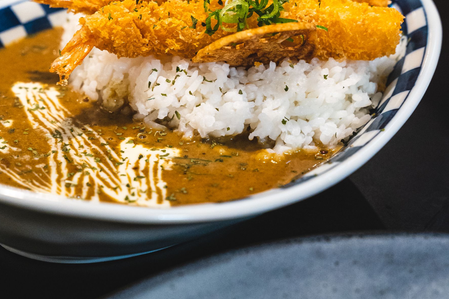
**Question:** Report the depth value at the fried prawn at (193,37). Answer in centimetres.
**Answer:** Around 34.5 cm.

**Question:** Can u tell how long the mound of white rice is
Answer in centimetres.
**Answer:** About 12.1 cm.

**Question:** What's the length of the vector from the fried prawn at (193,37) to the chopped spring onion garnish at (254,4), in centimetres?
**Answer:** Somewhere around 2.8 cm.

